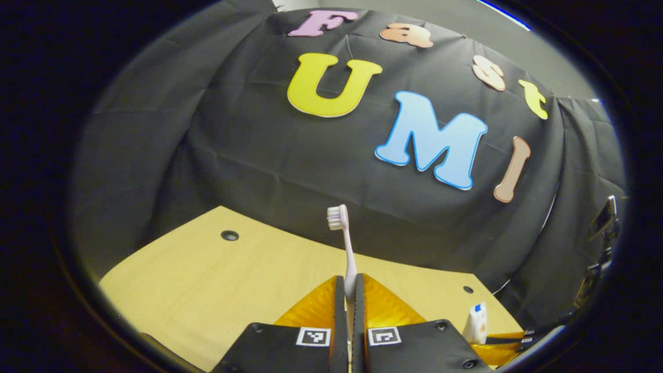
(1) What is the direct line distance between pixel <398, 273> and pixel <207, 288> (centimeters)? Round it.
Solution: 60 cm
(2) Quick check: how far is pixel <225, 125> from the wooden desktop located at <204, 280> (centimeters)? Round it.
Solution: 64 cm
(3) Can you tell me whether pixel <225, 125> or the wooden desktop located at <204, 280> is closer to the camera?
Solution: The wooden desktop located at <204, 280>
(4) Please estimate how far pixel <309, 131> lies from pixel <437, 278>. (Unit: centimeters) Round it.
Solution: 81 cm
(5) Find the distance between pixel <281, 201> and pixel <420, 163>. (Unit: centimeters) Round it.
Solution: 52 cm
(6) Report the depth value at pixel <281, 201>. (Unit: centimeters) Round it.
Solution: 67 cm
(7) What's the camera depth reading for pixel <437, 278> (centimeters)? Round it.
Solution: 58 cm
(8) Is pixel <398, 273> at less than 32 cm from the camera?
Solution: No
